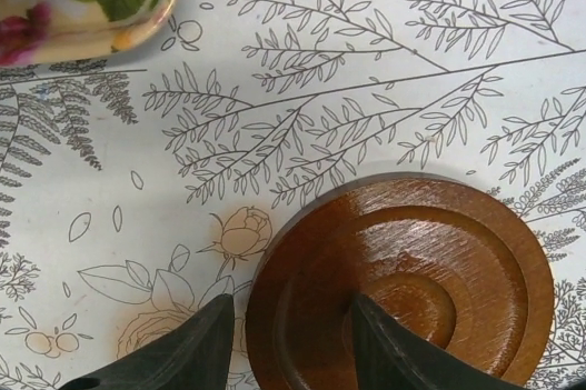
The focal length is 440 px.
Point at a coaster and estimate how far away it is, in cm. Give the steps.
Position in the image: (449, 261)
Endpoints: (250, 362), (537, 241)
Apparent size = sqrt((537 - 250)**2 + (362 - 241)**2) = 311 px
Physical size ~ 10.7 cm
Depth = focal length * physical size / apparent size = 440 * 10.7 / 311 = 15.1 cm
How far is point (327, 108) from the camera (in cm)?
13.8
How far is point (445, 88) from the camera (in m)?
0.138
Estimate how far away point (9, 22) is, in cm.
12.2
